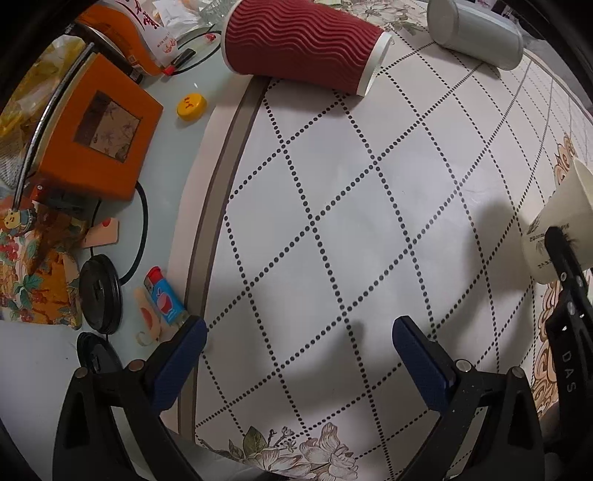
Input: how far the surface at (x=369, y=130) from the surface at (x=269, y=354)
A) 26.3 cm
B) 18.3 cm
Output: B)
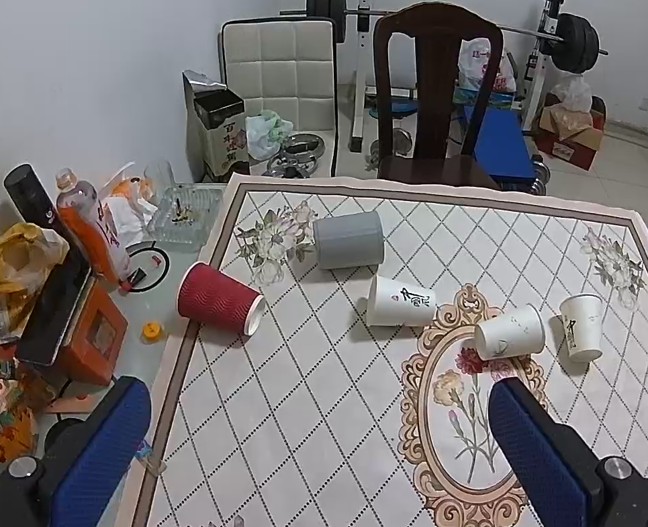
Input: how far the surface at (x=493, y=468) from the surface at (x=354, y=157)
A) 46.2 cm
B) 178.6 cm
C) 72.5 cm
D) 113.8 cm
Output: B)
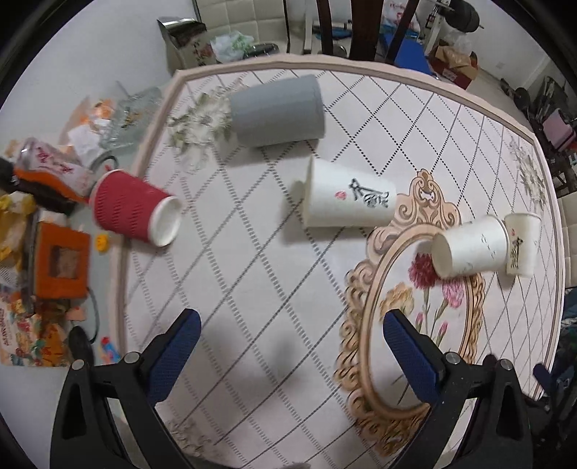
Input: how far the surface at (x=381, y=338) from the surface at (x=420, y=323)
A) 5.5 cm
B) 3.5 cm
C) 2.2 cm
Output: A)
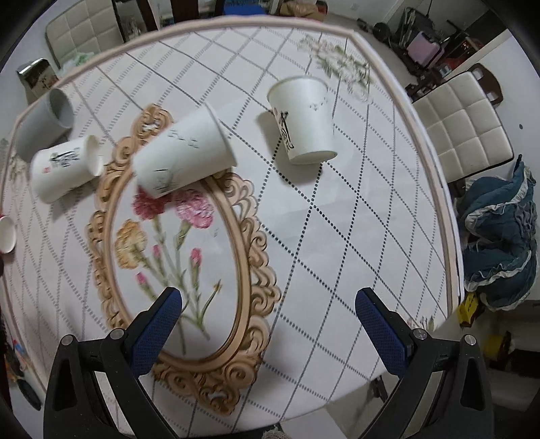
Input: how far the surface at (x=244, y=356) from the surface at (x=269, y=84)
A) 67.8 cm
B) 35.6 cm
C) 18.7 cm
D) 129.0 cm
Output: B)
